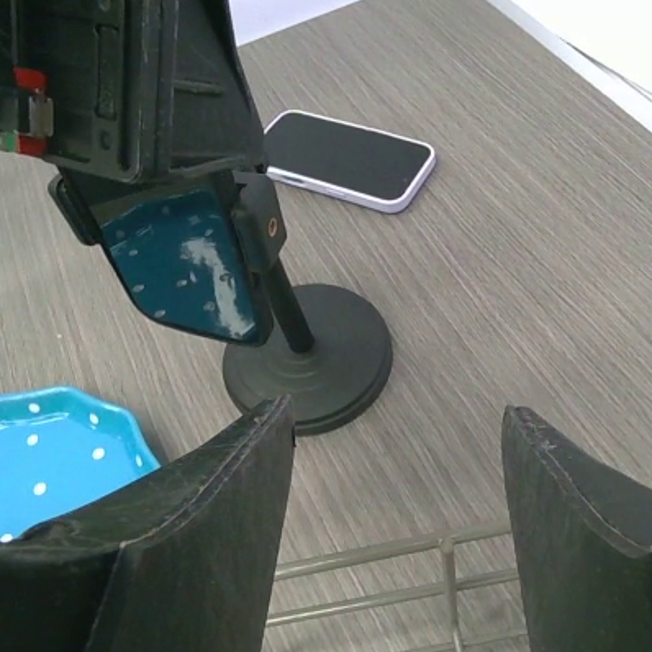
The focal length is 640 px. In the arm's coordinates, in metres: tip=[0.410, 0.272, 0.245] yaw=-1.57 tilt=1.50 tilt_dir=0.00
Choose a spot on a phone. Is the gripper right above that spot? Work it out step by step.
Phone: at (369, 167)
Going straight down, the gripper lands at: (427, 631)
Offset right in the picture ≈ -0.042 m
Offset up in the picture ≈ 0.343 m
Picture right, in the arm's axes = (cos(yaw), sin(yaw)) = (cos(-1.57), sin(-1.57)) = (0.001, -1.000)
Picture up, in the arm's axes = (-sin(yaw), cos(yaw)) = (1.000, 0.001)
Move = offset right * picture right + offset up * picture up = -0.042 * (0.001, -1.000) + 0.343 * (1.000, 0.001) = (0.343, 0.042) m
Goal = tip + move = (0.410, 0.272) + (0.343, 0.042) = (0.753, 0.314) m
Distance to move = sqrt(0.343^2 + 0.042^2) = 0.346 m
Lined up (within 0.02 m)? 0.346 >= 0.02, so no
